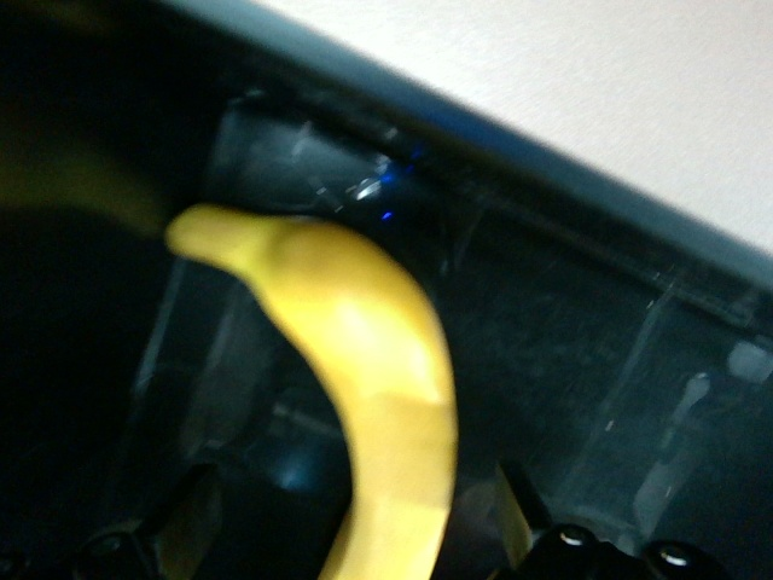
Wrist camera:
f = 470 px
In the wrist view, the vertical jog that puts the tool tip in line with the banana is 2 inches up.
